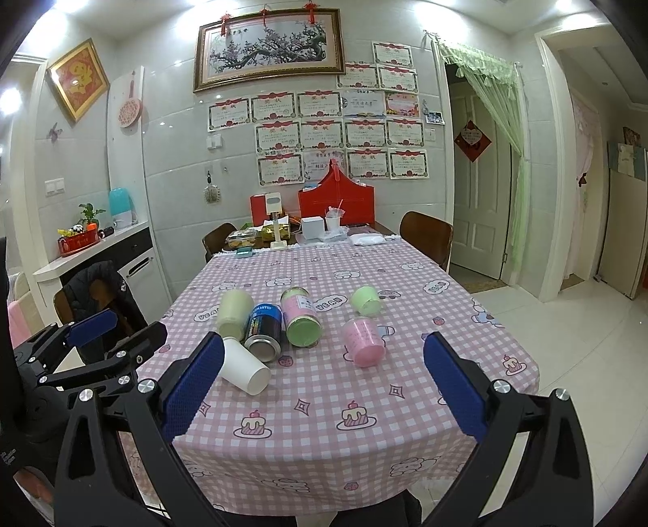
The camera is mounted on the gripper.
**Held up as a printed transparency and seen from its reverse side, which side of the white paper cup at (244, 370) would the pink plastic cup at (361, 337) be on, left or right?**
Left

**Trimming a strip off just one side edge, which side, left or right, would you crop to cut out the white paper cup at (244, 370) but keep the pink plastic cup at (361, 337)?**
Left

